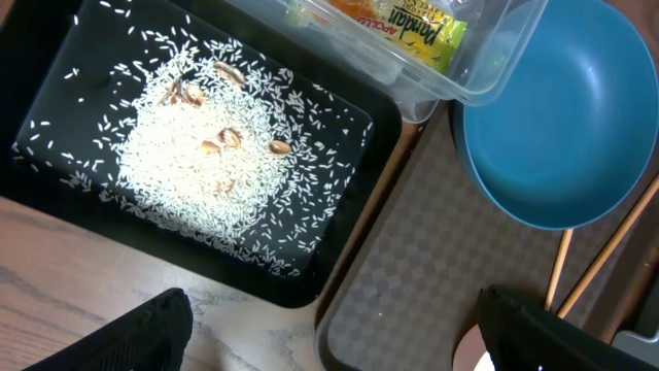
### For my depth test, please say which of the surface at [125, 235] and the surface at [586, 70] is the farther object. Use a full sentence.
Of the surface at [125, 235] and the surface at [586, 70], the camera is farther from the surface at [586, 70].

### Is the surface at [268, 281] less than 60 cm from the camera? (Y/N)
Y

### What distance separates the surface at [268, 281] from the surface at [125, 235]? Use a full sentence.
Between the surface at [268, 281] and the surface at [125, 235], the distance is 12 cm.

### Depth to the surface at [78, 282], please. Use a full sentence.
The image puts the surface at [78, 282] at a depth of 27 cm.

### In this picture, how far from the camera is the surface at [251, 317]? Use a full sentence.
Looking through the camera, the surface at [251, 317] is about 30 cm away.

